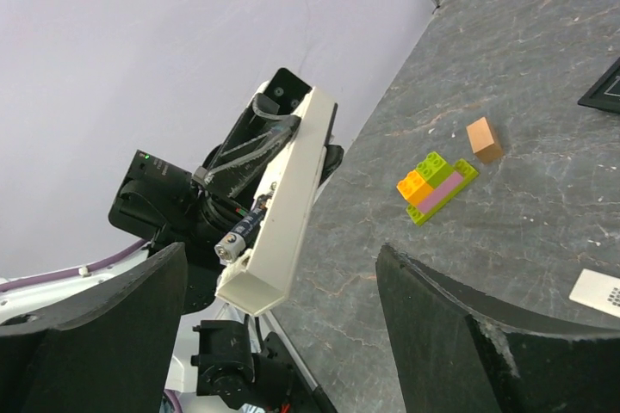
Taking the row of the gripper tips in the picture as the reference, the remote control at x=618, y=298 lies below it.
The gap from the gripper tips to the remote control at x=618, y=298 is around 28.6 centimetres.
